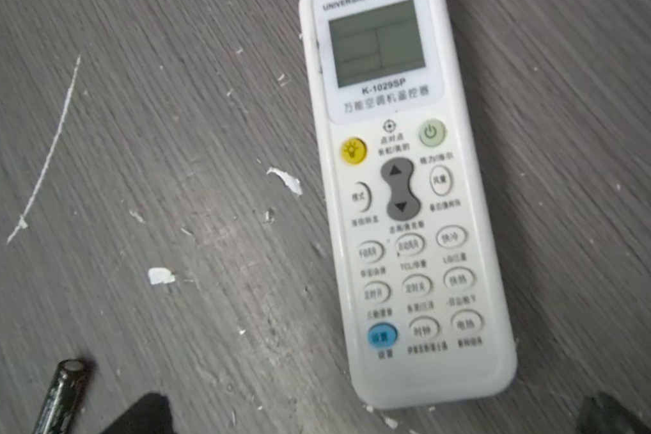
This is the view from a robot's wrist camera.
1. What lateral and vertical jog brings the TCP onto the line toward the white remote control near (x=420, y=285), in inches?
Jog 0.6 in right and 0.1 in up.
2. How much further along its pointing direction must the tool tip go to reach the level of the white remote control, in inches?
Estimated 1.5 in.
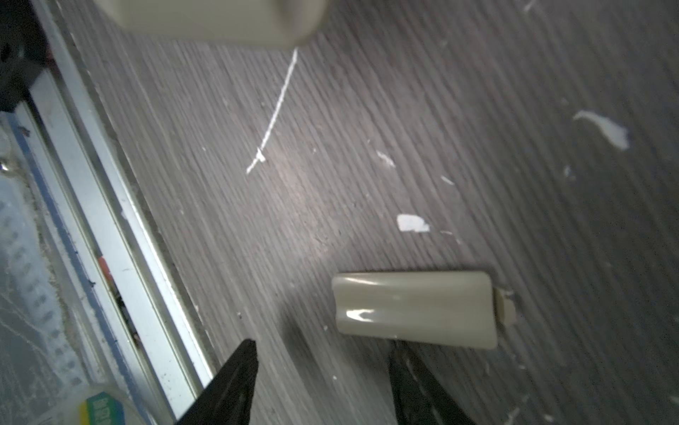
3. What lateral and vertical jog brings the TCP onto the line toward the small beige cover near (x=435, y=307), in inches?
Jog 1.6 in right and 0.9 in up.
